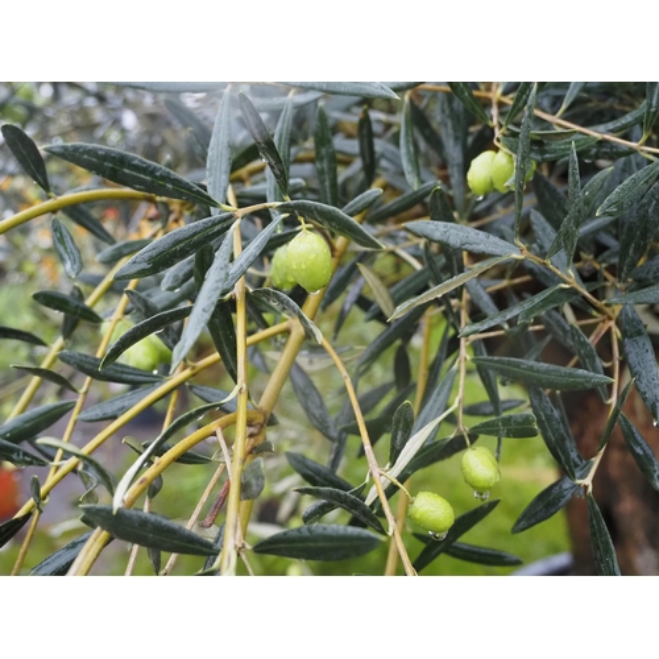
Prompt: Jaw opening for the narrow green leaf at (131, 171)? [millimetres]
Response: Around 11 millimetres.

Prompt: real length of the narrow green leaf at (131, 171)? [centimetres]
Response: Around 6.5 centimetres.

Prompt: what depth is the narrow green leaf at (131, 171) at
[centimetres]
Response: Around 34.4 centimetres.

